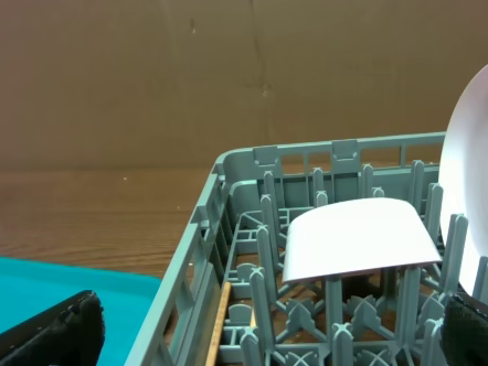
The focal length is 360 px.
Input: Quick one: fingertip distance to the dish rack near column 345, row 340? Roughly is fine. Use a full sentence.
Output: The distance separating the dish rack from the fingertips is 12cm.
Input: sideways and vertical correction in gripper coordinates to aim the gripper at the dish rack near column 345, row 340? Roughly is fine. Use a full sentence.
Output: Aligning the claw with the dish rack near column 345, row 340 in the gripper frame takes 4cm right and 9cm down.
